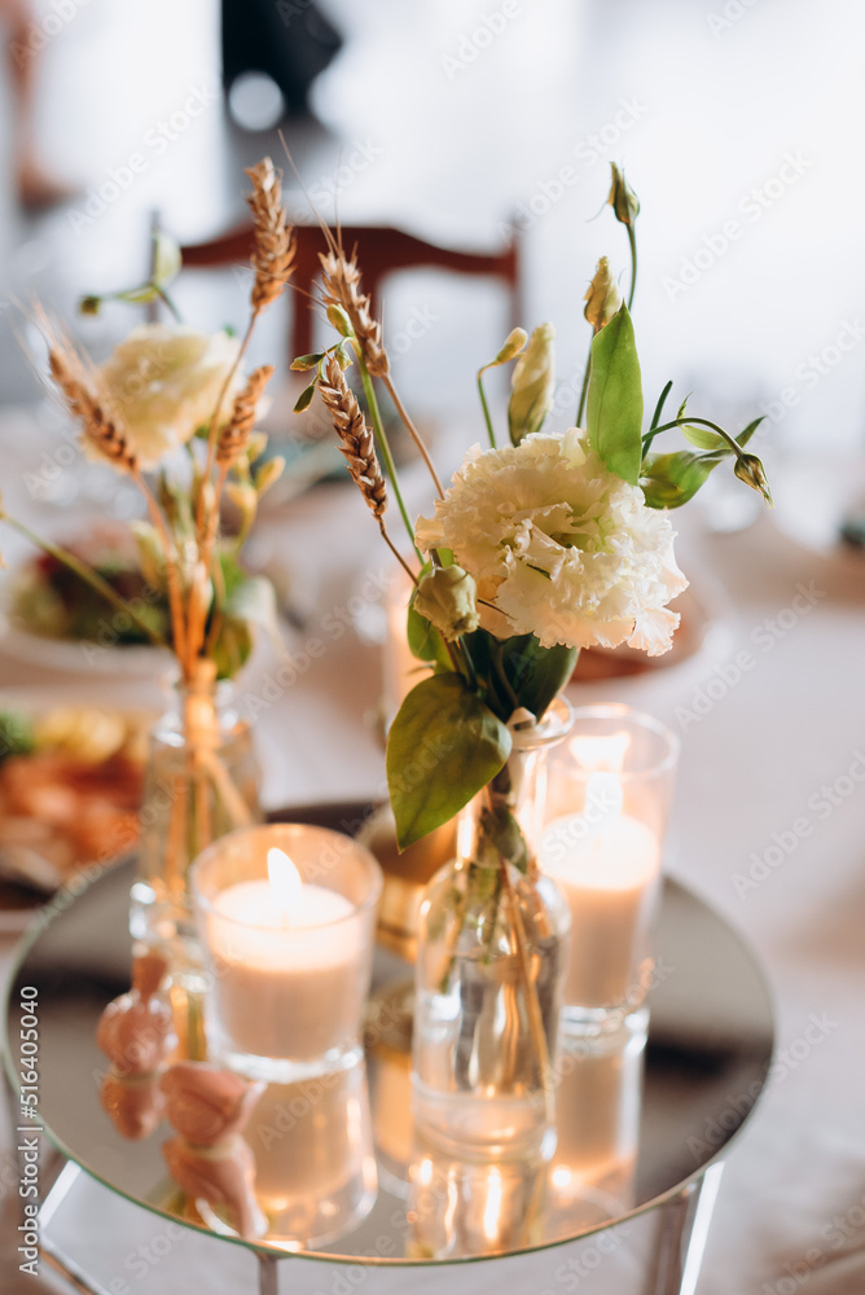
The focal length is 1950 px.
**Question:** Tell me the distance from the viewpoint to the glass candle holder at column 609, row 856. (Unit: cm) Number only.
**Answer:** 68.2

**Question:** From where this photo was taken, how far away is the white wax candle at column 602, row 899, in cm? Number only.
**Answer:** 67.3

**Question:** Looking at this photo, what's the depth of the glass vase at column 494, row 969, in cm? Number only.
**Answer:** 61.1

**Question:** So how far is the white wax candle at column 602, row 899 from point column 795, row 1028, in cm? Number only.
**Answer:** 11.2

